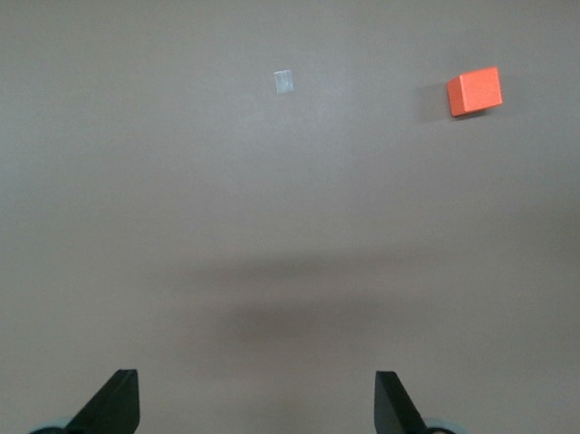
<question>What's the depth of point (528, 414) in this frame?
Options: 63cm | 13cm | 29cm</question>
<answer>63cm</answer>
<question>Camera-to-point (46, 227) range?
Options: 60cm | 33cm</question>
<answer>60cm</answer>
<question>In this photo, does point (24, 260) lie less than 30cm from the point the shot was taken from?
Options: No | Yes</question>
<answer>No</answer>
